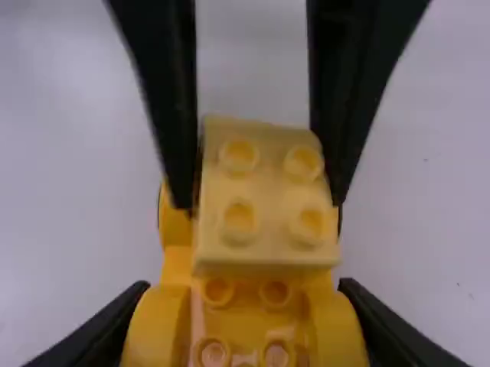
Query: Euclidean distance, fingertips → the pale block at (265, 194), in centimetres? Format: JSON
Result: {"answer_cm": 3.7}
